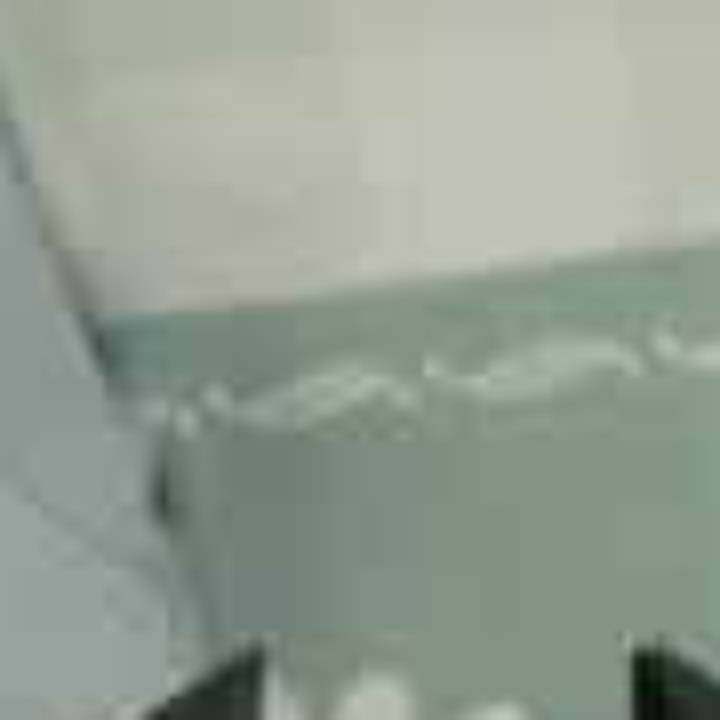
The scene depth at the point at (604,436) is 31.6 cm.
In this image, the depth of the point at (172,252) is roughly 29.9 cm.
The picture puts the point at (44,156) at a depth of 29.0 cm.
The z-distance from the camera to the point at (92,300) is 30.5 cm.
